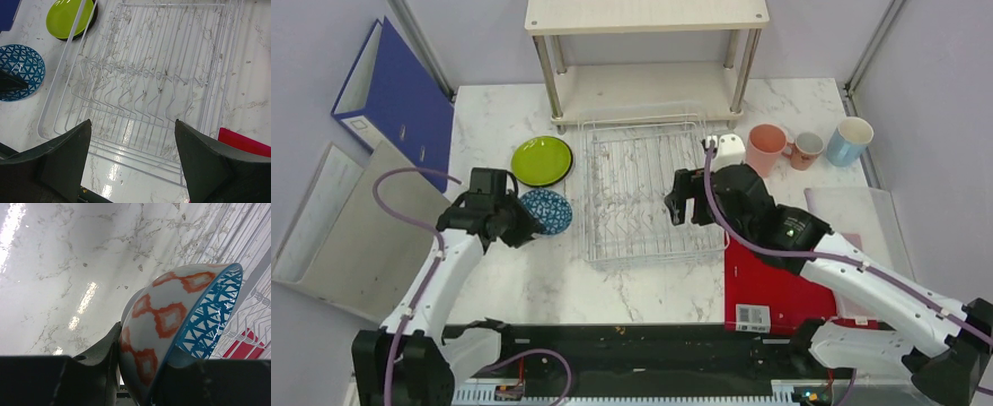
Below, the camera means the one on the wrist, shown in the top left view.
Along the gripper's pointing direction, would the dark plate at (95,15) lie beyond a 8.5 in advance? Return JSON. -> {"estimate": true}
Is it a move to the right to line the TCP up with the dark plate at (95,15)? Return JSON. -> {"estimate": false}
